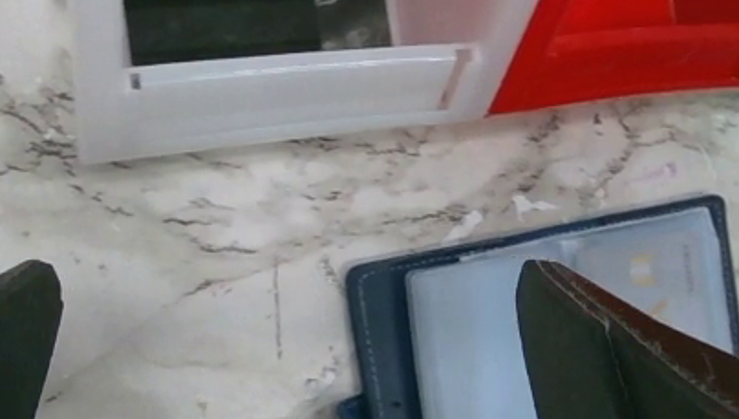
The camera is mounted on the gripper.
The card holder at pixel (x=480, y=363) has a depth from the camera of 26.2 cm.
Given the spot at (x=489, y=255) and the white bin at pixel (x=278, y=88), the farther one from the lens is the spot at (x=489, y=255).
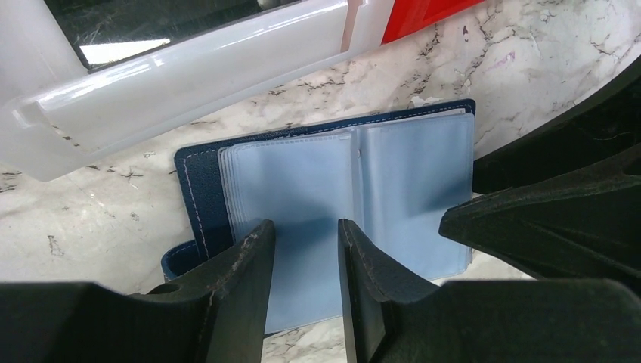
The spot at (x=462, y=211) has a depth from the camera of 14.9 cm.
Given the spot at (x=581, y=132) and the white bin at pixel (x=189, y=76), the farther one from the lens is the spot at (x=581, y=132).
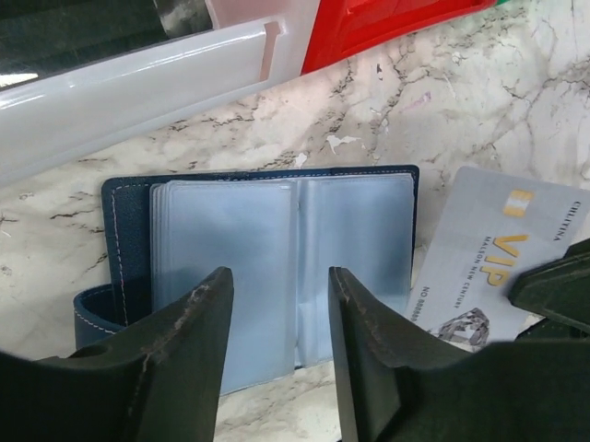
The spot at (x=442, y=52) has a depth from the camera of 22.6 cm.
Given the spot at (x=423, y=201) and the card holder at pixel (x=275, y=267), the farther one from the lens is the spot at (x=423, y=201).
